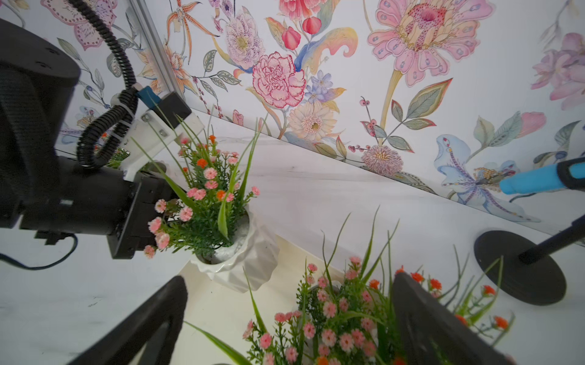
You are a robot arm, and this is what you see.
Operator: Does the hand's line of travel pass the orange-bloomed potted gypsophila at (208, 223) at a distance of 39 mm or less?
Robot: No
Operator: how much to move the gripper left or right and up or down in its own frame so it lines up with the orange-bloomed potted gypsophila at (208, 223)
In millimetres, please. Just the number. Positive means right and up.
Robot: [-72, -32]
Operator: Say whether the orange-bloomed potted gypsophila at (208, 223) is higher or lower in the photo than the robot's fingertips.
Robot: Higher
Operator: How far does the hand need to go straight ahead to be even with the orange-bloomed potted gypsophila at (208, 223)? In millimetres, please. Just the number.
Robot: 85
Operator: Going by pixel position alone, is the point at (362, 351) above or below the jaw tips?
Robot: Below
